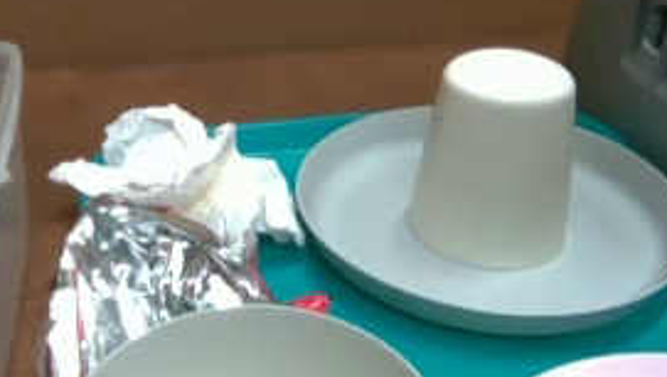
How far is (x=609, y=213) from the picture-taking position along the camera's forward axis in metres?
0.438

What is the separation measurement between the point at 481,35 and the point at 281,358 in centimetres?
42.1

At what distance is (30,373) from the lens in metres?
0.328

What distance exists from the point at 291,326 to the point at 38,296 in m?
0.149

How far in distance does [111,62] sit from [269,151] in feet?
0.644

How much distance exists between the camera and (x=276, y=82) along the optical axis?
579mm

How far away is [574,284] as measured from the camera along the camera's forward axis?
390 millimetres

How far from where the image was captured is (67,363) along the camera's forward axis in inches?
11.77

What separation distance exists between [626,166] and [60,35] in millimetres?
402

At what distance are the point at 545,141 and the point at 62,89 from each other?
0.348 m

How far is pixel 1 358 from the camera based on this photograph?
0.314 m

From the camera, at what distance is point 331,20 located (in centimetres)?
62.1

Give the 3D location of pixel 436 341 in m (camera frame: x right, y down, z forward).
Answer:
(0.042, 0.065, 0.354)

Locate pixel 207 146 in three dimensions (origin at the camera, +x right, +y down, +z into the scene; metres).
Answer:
(-0.064, -0.021, 0.400)

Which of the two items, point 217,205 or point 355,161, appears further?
point 355,161

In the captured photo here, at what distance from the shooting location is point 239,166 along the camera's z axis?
1.340 ft

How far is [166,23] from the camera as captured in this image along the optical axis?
1.960 ft

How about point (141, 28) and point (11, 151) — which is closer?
point (11, 151)

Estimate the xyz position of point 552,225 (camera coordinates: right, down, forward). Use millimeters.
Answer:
(101, 17, 399)

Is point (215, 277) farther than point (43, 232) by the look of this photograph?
No

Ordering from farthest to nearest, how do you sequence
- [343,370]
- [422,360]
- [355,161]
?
1. [355,161]
2. [422,360]
3. [343,370]

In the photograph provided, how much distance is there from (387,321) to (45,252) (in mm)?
178

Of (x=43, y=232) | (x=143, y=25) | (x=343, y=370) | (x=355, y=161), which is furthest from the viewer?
(x=143, y=25)
